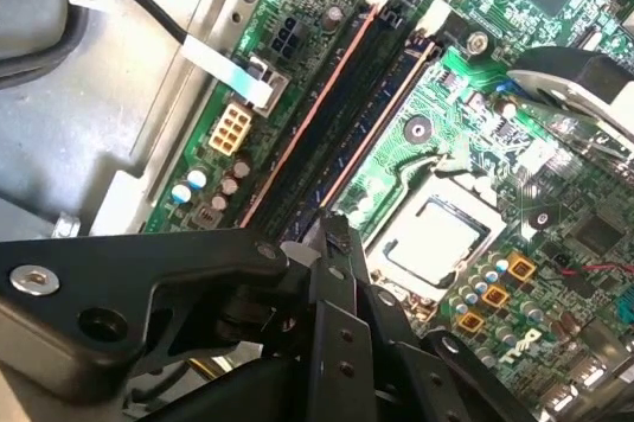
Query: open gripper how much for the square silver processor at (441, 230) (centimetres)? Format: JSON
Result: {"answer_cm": 6}
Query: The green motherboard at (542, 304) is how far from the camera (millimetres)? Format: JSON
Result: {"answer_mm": 243}
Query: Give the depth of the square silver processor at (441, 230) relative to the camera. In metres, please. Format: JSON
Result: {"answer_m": 0.22}
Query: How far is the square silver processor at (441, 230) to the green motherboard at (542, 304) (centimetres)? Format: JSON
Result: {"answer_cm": 8}
